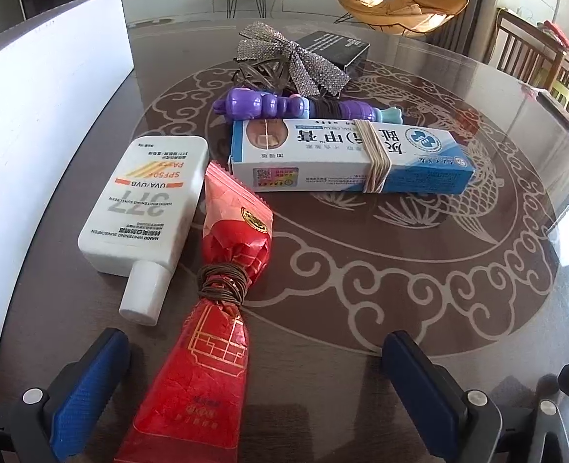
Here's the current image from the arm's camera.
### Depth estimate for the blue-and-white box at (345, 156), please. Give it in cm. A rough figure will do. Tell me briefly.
It's 15cm away.

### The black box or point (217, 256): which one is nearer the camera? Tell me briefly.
Point (217, 256) is the nearer one.

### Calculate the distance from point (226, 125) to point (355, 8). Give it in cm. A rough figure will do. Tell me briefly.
Roughly 190cm in a straight line.

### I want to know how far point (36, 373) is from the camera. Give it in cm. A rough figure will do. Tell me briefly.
Roughly 9cm.

